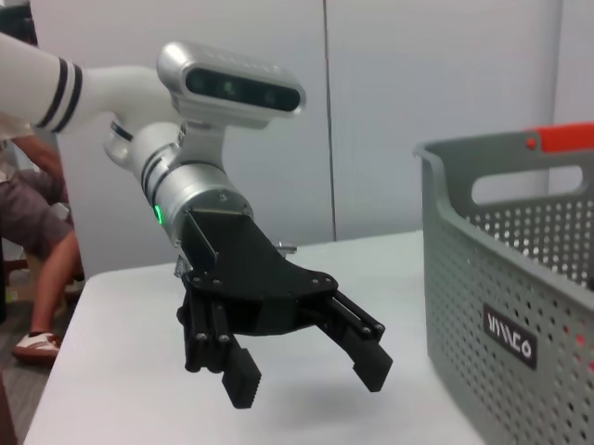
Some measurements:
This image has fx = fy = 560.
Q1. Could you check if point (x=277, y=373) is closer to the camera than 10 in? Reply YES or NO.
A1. NO

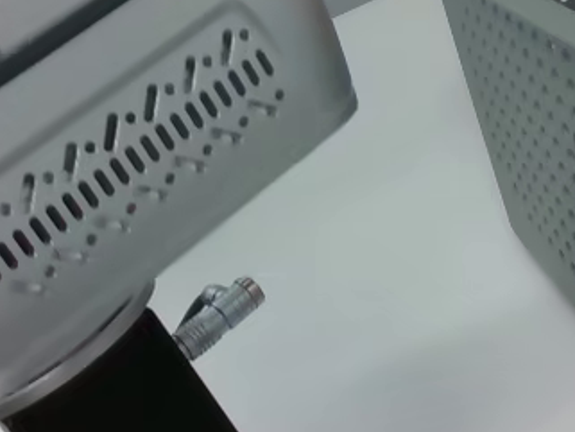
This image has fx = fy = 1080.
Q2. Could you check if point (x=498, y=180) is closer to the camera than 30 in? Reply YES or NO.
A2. YES

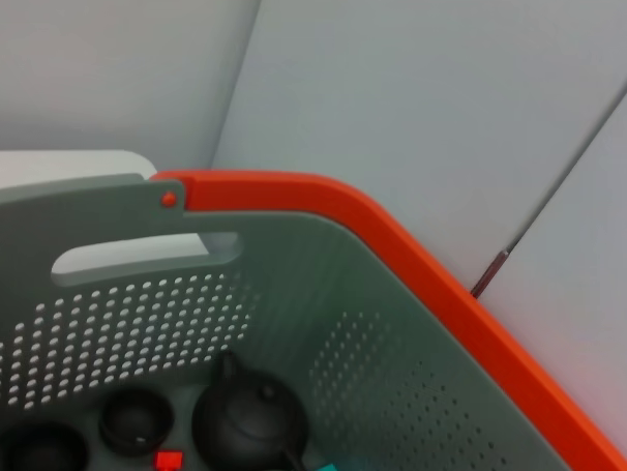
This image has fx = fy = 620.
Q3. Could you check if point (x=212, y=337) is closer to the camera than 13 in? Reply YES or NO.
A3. NO

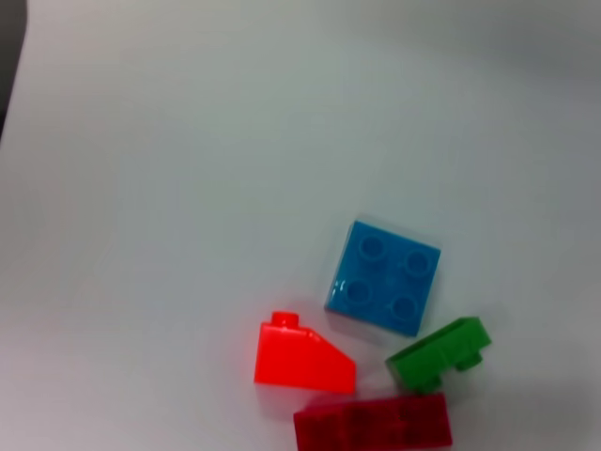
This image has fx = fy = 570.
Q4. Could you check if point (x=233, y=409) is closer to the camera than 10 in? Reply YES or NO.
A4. YES

